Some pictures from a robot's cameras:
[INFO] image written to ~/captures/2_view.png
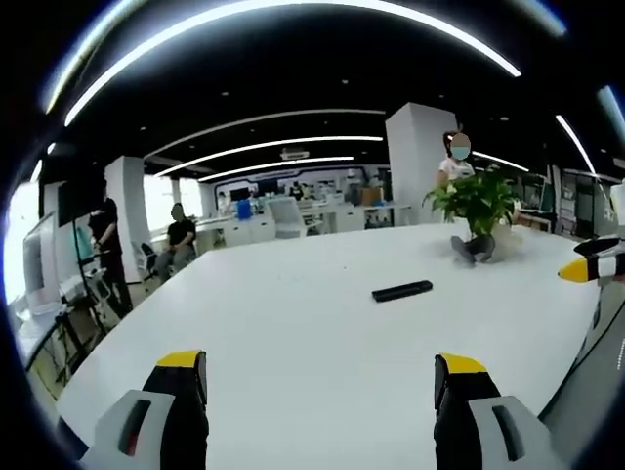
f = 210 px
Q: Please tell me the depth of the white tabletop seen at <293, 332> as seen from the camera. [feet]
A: 1.2 feet
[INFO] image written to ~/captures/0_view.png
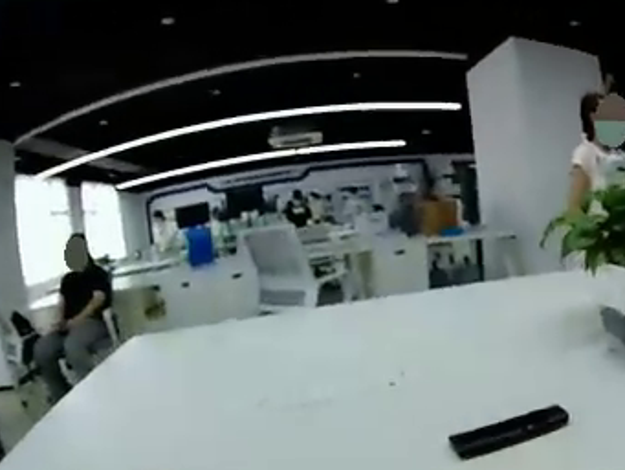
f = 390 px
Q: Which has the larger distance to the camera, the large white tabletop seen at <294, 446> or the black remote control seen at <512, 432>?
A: the large white tabletop
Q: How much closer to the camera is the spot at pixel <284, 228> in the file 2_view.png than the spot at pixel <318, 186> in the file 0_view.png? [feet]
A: 8.3 feet
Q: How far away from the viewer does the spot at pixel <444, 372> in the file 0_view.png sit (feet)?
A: 1.8 feet
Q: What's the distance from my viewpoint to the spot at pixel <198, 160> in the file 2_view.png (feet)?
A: 12.0 feet
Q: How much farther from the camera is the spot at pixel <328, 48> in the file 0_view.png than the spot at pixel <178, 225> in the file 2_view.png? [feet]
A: 3.0 feet
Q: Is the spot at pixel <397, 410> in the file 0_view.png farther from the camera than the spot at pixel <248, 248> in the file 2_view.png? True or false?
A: false
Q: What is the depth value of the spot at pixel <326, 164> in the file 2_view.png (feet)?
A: 14.8 feet
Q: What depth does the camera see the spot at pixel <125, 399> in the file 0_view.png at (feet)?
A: 2.1 feet
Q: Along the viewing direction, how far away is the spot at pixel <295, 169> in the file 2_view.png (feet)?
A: 14.6 feet
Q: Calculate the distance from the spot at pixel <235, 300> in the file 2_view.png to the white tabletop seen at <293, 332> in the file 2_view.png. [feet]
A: 0.7 feet
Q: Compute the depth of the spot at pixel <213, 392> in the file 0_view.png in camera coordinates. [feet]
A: 2.1 feet
